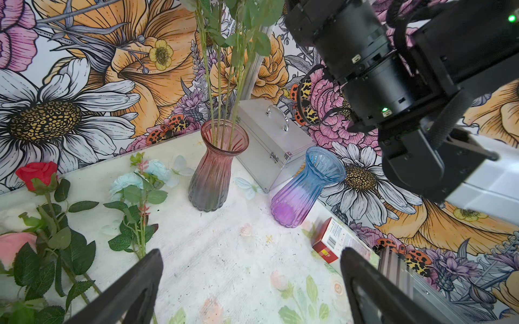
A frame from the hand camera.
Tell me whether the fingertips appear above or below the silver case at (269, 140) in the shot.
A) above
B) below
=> B) below
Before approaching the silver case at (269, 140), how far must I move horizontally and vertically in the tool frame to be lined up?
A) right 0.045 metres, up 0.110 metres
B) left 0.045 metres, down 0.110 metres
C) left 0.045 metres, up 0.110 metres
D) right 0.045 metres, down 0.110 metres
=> D) right 0.045 metres, down 0.110 metres
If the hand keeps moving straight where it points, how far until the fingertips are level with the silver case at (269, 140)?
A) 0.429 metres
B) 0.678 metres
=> A) 0.429 metres
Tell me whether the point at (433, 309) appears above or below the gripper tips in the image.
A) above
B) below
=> B) below
